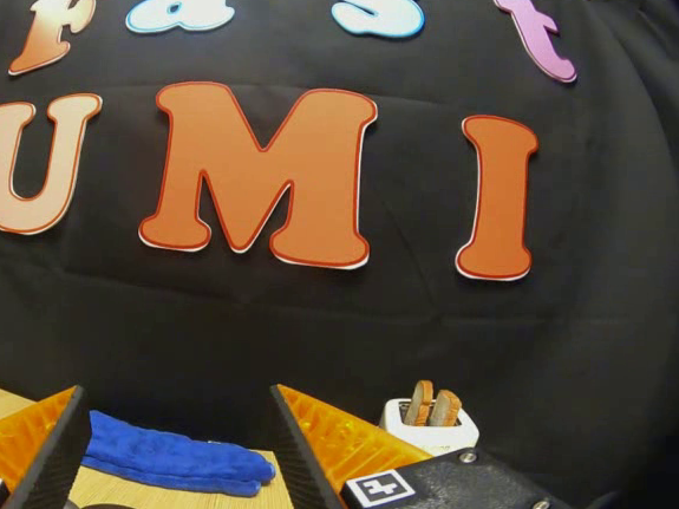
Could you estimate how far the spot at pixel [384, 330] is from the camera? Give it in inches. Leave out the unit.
21.7

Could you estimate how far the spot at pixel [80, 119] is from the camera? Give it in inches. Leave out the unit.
20.9

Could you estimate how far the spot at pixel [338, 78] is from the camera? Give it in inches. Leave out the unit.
23.4

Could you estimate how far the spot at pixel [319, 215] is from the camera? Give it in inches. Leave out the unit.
21.6

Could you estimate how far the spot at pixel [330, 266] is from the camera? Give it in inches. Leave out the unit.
21.3

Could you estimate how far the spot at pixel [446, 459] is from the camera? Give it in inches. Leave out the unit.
3.4

